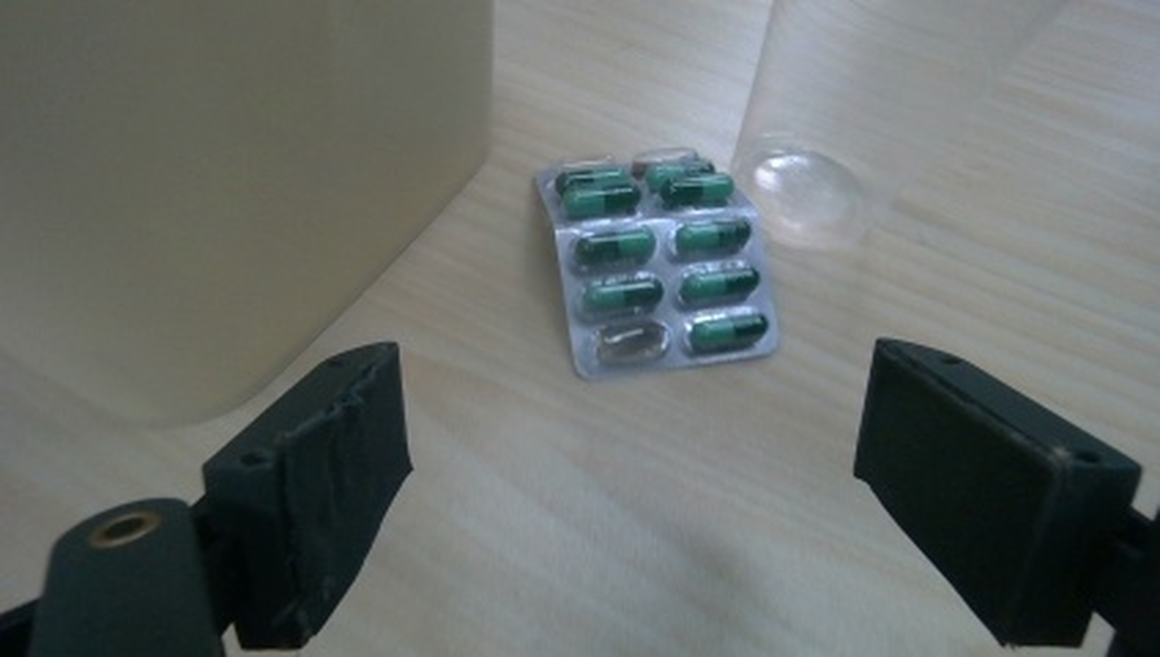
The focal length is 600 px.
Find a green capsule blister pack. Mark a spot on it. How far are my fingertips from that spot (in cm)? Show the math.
Where the fingertips would meet: pixel (626, 363), depth ≈ 11.2 cm
Green capsule blister pack: pixel (666, 283), depth ≈ 15.8 cm
Ahead = object depth − fingertip depth = 15.8 − 11.2 = 4.6 cm
Right of the fingertips ≈ 1.4 cm
Down from the fingertips ≈ -1.8 cm
Distance = √(ahead² + right² + down²) = √(4.6² + 1.4² + (-1.8)²) = 5.1 cm
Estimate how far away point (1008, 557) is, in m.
0.07
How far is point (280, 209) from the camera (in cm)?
12.1
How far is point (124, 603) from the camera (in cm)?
4.8
